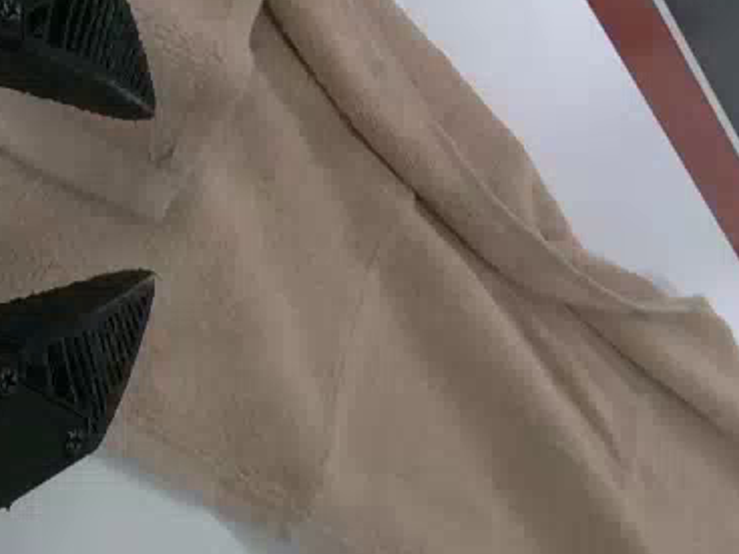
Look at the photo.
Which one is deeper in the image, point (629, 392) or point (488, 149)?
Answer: point (629, 392)
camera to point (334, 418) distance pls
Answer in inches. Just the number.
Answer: 10.6
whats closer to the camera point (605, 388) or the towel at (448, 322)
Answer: towel at (448, 322)
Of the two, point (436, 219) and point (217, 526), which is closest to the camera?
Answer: point (217, 526)
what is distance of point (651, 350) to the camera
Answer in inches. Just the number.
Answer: 15.9
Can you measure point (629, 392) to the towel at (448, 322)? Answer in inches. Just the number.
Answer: 6.0
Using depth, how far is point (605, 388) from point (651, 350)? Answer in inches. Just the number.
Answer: 1.3
